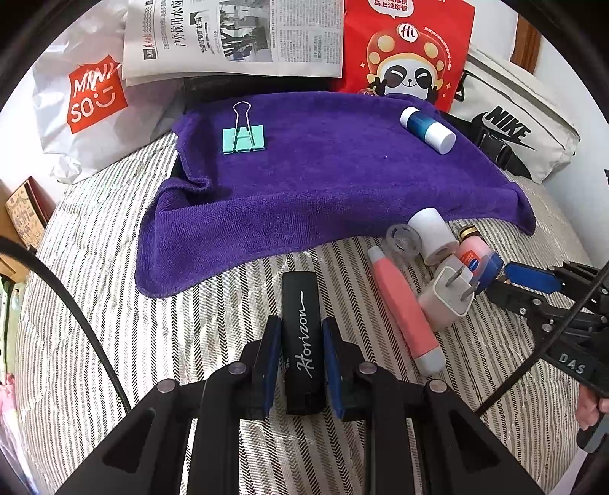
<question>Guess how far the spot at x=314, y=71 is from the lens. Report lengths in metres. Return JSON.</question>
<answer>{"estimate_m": 0.225}</answer>
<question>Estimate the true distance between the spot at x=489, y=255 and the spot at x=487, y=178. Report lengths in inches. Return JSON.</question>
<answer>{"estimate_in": 6.0}</answer>
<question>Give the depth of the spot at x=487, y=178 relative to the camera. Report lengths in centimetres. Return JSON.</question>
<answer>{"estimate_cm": 19.2}</answer>
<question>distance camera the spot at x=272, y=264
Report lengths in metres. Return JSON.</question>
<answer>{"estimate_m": 0.148}</answer>
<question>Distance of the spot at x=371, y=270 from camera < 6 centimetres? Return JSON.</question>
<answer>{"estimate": false}</answer>
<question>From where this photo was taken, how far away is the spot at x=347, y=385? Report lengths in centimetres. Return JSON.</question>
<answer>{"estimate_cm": 7.1}</answer>
